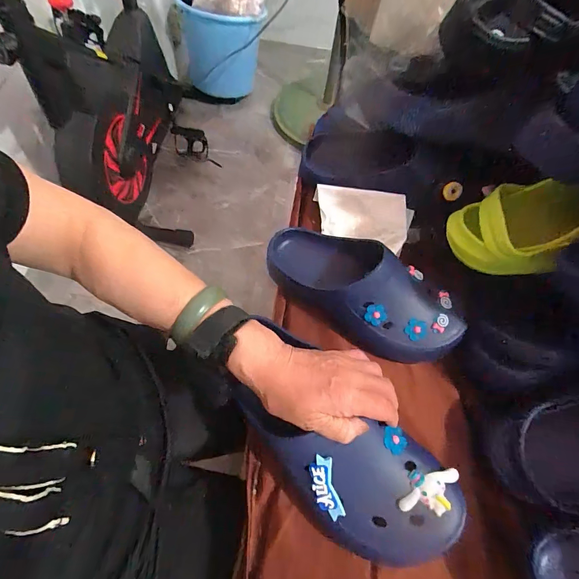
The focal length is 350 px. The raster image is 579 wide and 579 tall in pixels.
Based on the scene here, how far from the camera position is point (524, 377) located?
0.36 m

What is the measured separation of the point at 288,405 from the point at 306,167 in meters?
0.37

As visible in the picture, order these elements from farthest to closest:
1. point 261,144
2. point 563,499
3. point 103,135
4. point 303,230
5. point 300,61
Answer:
point 300,61 > point 261,144 > point 103,135 > point 303,230 > point 563,499

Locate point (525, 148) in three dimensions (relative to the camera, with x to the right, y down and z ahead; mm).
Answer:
(260, -155, 381)

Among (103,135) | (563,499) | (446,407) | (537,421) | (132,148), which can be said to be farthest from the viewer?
(132,148)

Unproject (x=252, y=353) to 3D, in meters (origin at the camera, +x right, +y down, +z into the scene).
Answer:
(-0.033, 0.056, 0.304)

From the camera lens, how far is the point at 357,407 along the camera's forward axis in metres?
0.29

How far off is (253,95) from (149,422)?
60.59 inches

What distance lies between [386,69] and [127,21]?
102.1cm

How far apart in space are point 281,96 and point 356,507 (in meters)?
1.62

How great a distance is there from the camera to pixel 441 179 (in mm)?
451

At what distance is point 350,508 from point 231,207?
1174mm

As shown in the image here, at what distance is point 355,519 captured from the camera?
314 mm

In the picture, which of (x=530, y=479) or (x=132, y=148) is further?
(x=132, y=148)

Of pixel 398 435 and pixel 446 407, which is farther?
pixel 446 407

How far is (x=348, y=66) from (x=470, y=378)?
50.4 centimetres

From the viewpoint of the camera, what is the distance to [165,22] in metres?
1.34

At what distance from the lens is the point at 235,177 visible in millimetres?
1345

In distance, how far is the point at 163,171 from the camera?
1314 millimetres

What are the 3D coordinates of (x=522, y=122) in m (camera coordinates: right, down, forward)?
(0.247, -0.177, 0.366)

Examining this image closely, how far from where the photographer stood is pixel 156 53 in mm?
1291

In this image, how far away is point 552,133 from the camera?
1.172ft

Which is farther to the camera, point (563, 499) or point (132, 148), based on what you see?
point (132, 148)
